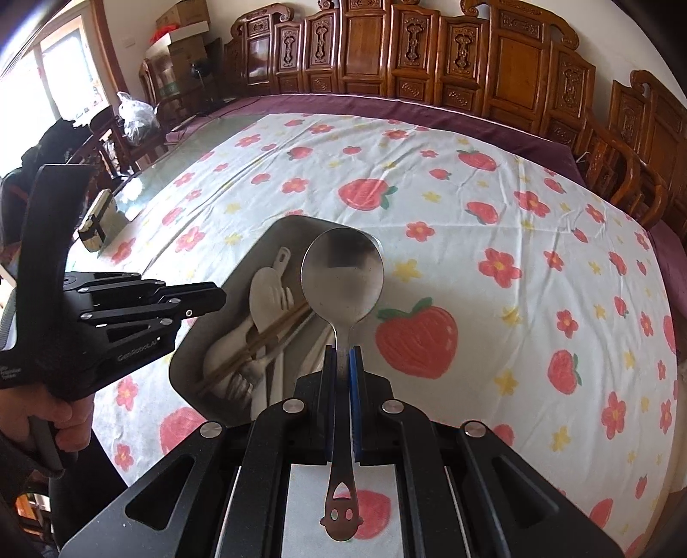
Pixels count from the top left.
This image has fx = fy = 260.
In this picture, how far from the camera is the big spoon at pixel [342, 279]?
It's 0.136 metres away.
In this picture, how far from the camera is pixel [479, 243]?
It's 0.296 metres away.
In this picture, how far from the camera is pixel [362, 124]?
It's 0.518 metres away.
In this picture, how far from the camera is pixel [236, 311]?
It's 0.251 metres away.
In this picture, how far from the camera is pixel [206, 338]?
It's 0.222 metres away.
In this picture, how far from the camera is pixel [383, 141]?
It's 0.460 metres away.
